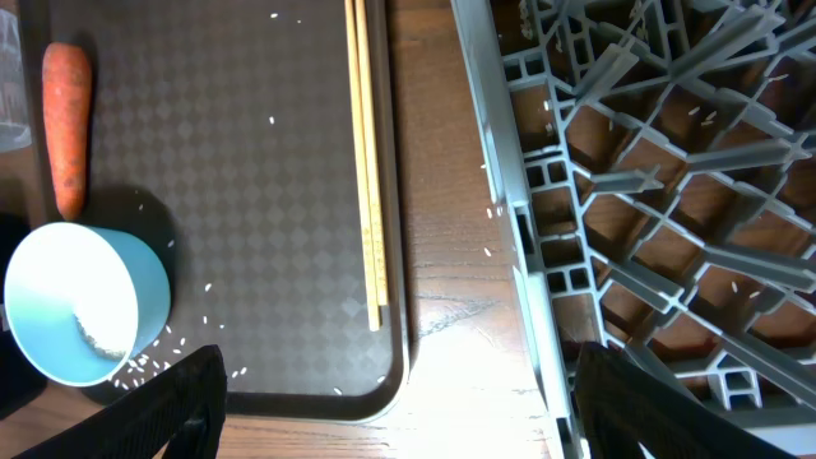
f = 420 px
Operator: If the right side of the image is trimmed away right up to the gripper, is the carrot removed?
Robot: no
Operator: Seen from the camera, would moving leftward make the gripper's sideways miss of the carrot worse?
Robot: no
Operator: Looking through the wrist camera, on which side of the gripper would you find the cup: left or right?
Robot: left
